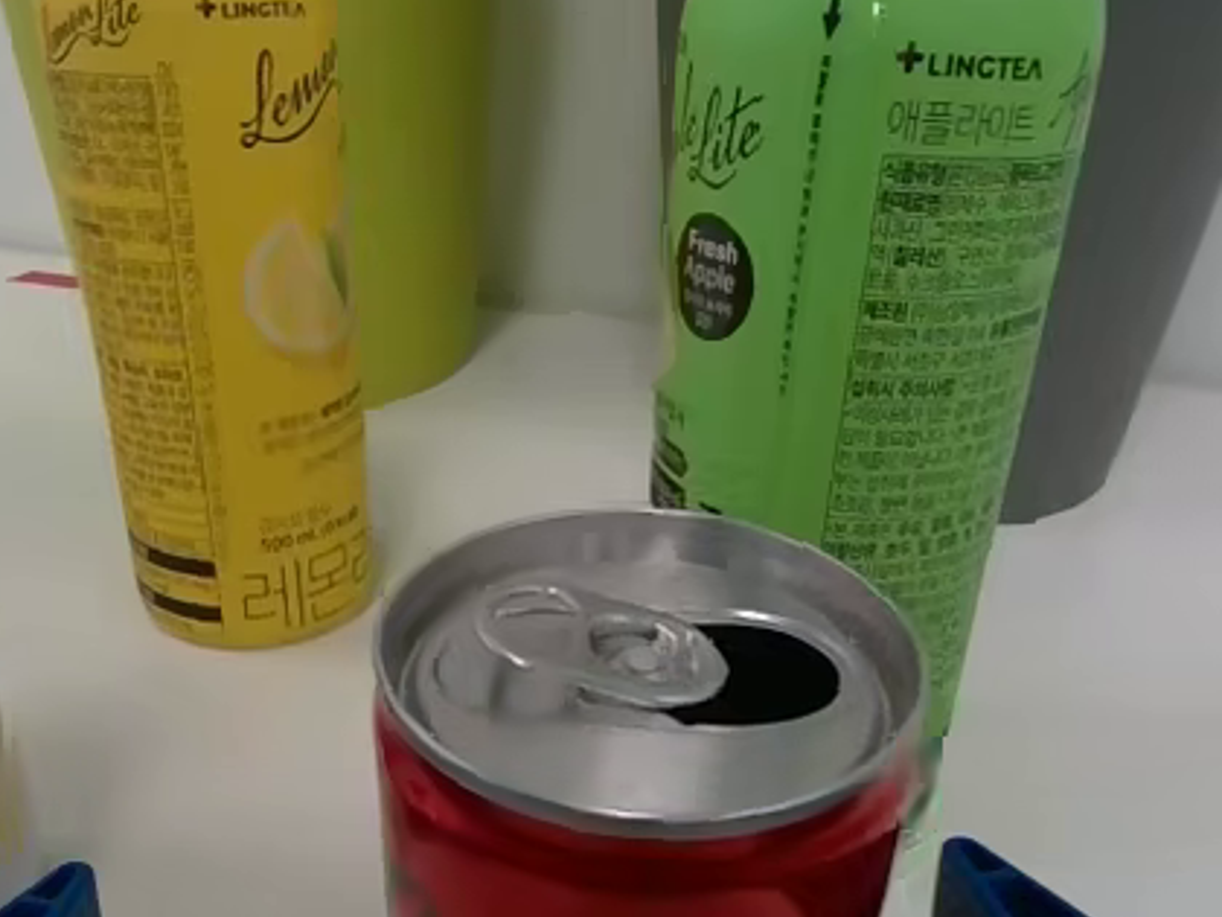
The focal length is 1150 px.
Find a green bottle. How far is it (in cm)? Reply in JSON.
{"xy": [885, 94], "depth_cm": 15.3}
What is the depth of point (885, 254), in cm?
16.3
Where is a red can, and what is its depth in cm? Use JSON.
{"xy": [641, 845], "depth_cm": 9.0}
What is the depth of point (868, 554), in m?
0.187
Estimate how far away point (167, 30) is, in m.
0.220
